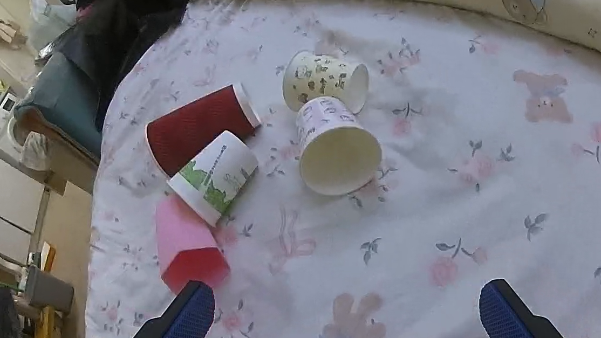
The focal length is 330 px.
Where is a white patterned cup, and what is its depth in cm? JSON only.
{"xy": [313, 75], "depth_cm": 31.3}
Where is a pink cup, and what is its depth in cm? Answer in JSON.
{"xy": [190, 255], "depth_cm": 26.6}
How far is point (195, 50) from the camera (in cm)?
55.3
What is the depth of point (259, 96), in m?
0.419
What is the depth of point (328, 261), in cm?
27.1
